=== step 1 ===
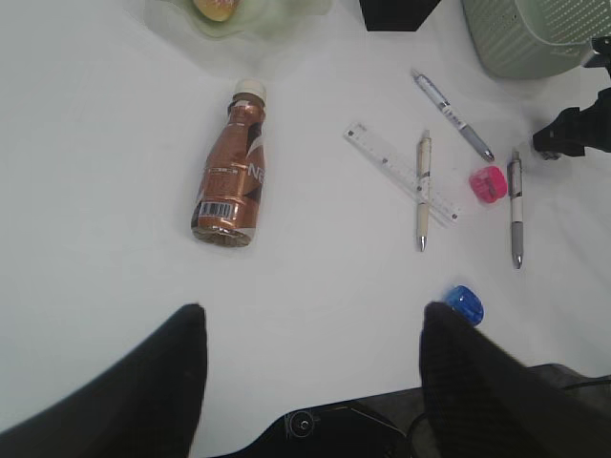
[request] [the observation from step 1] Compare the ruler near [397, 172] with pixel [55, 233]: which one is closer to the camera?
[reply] pixel [55, 233]
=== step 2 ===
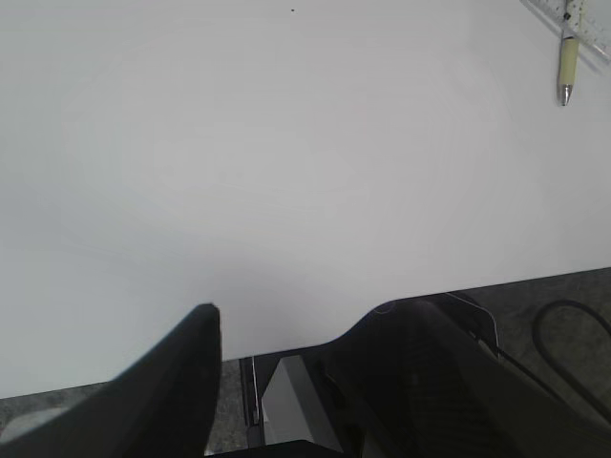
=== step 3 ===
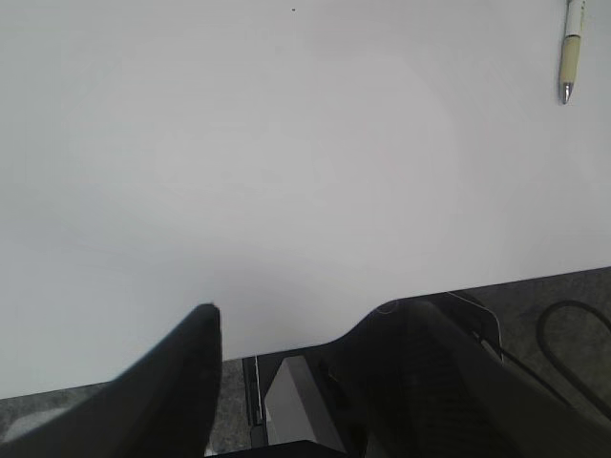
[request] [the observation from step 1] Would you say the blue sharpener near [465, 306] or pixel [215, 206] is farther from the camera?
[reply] the blue sharpener near [465, 306]
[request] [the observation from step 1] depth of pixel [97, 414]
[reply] 0.072 m
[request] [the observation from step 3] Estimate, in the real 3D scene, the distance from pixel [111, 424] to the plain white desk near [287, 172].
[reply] 0.286 m
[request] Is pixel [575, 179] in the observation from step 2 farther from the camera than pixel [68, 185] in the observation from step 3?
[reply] yes
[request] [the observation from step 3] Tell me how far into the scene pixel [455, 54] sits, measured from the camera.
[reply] 0.368 m
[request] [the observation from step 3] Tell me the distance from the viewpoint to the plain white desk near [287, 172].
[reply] 0.348 m
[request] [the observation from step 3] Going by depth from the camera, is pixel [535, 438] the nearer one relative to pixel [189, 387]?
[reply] yes
